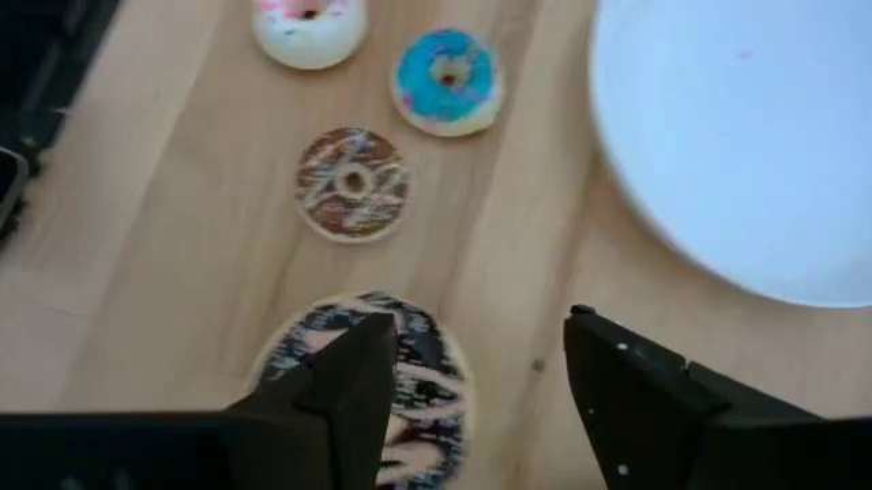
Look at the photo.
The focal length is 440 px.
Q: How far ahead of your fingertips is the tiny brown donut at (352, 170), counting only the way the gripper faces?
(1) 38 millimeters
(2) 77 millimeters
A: (2) 77 millimeters
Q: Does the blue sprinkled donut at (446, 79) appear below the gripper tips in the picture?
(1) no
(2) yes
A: (1) no
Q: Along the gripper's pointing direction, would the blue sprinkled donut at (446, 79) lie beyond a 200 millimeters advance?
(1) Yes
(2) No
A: (2) No
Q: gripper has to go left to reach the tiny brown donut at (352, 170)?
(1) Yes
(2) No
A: (1) Yes
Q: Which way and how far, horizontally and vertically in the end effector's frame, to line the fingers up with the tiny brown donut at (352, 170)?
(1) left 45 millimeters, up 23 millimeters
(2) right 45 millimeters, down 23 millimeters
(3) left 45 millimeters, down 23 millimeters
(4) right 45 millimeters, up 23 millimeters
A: (1) left 45 millimeters, up 23 millimeters
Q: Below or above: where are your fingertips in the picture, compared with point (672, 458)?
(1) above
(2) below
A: (1) above
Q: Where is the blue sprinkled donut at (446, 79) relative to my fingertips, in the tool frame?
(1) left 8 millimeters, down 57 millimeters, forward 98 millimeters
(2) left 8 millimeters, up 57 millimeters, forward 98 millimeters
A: (2) left 8 millimeters, up 57 millimeters, forward 98 millimeters
